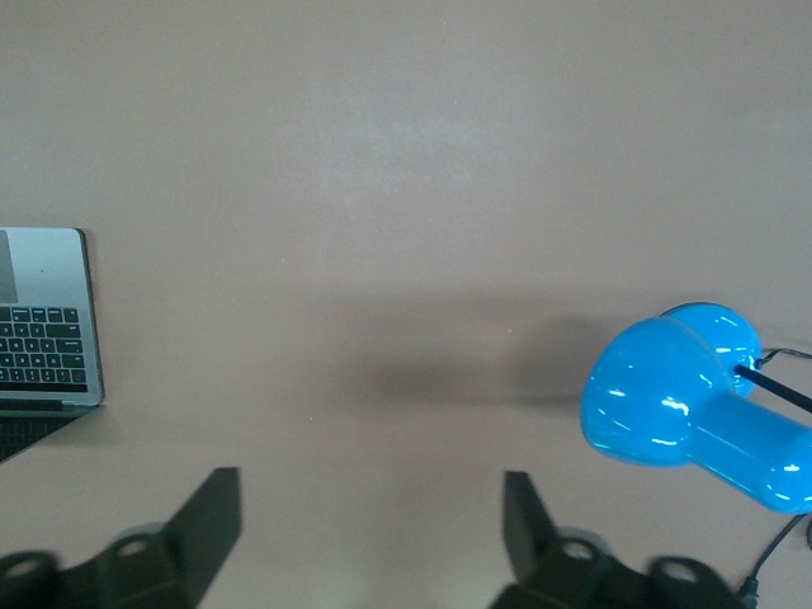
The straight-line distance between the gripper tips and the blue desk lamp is 23 cm.
